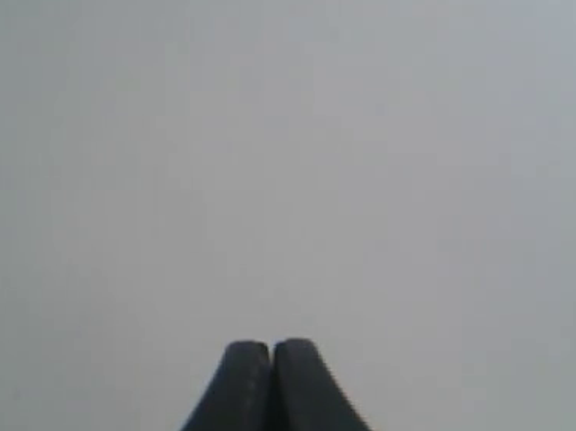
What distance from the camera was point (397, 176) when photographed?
25.42 inches

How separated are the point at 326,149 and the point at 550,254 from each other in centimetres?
21.0

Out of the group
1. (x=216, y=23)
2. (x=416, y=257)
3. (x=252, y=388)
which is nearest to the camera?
(x=252, y=388)

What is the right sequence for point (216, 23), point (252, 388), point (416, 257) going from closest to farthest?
1. point (252, 388)
2. point (216, 23)
3. point (416, 257)

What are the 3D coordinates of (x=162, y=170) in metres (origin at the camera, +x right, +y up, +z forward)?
(-0.106, 0.038, 0.639)

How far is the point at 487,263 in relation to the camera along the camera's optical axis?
660mm

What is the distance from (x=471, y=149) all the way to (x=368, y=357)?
0.200 m

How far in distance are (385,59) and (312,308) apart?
221 mm

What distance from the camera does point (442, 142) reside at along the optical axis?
2.100ft

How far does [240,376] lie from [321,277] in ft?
1.838

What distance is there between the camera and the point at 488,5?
615mm

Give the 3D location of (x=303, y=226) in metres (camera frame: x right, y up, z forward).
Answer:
(0.013, -0.009, 0.652)

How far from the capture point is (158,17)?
616 mm

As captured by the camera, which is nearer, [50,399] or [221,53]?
[221,53]

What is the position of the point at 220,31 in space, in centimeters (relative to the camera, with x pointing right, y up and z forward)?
(-5.6, 15.1, 61.9)

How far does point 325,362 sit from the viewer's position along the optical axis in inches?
26.48

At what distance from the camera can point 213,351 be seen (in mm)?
669

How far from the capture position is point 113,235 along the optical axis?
25.48 inches

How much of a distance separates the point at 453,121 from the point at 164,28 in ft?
0.823

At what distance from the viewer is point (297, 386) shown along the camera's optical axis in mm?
100

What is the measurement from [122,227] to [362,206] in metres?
0.205

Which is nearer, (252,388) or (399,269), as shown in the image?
(252,388)
